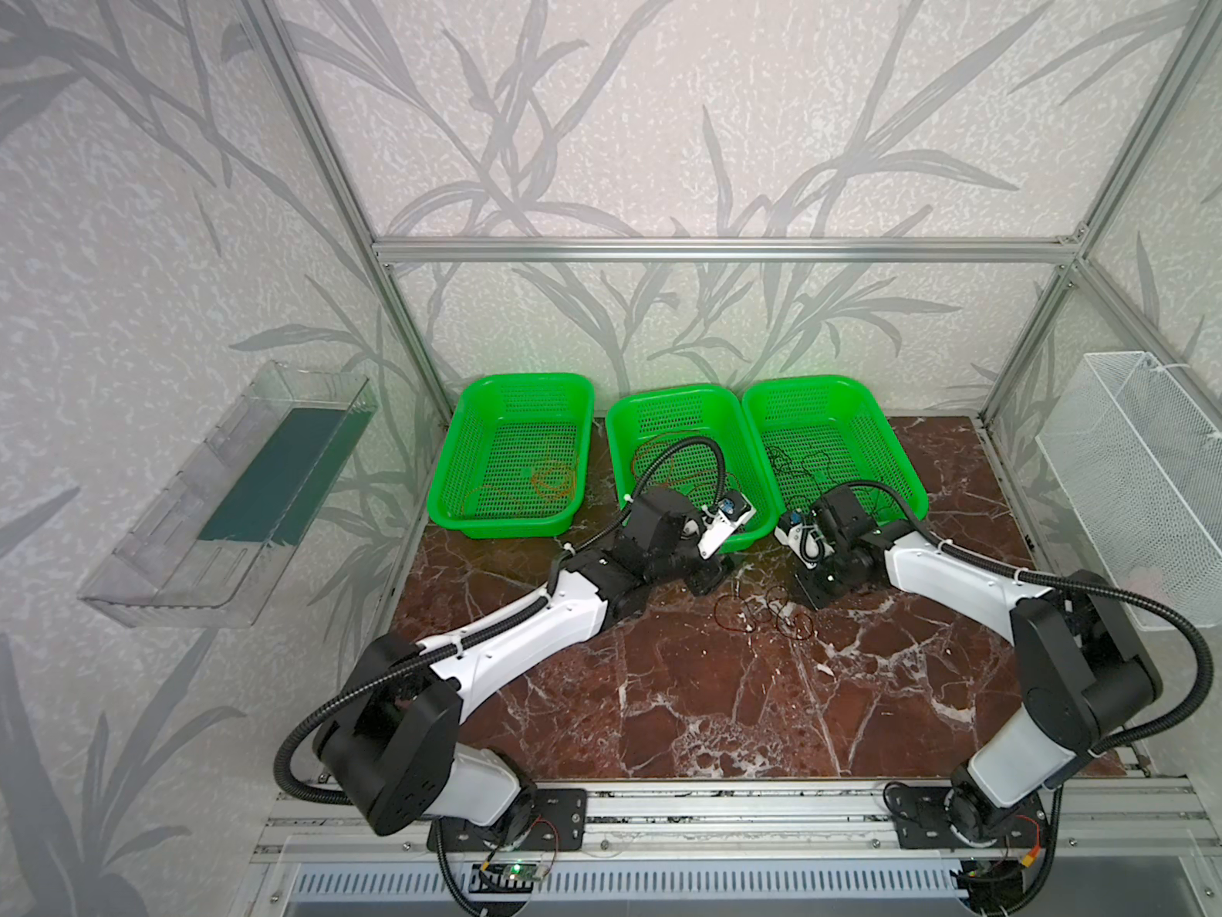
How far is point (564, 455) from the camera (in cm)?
116.1
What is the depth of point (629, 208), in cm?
93.7
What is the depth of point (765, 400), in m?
1.178
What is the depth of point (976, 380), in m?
1.220
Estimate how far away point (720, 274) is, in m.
1.031
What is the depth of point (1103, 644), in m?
0.500
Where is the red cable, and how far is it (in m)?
(634, 460), 1.159 m
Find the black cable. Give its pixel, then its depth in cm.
(791, 461), 114.2 cm
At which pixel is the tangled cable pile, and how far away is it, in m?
(763, 613), 0.950 m
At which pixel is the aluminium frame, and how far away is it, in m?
(1071, 252), 0.965 m
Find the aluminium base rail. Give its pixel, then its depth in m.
(1186, 818), 0.770 m
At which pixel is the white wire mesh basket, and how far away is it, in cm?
(1206, 545), 61.5 cm
